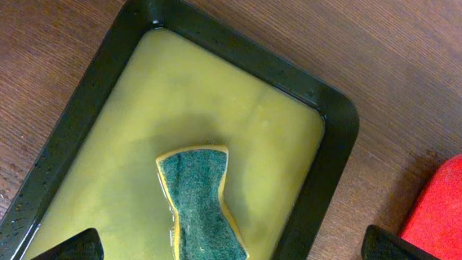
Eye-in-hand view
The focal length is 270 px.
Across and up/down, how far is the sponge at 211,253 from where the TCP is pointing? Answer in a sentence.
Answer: 1.6 cm to the left and 7.5 cm down should do it.
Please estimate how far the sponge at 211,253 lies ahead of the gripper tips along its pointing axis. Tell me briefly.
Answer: 6.3 cm or so.
